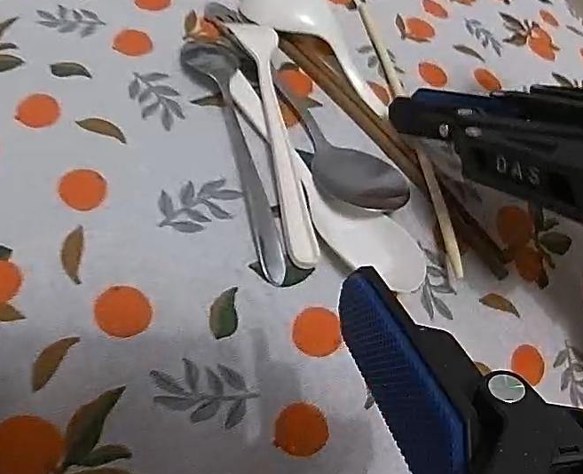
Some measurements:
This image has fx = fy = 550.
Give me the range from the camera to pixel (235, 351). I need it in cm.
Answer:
~20.5 cm
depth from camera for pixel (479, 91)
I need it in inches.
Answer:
~12.9 in
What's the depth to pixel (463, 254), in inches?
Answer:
~10.2 in
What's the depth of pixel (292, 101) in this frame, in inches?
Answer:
~10.7 in
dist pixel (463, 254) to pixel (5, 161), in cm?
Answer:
~21.7 cm
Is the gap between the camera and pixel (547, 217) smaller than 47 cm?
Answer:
Yes
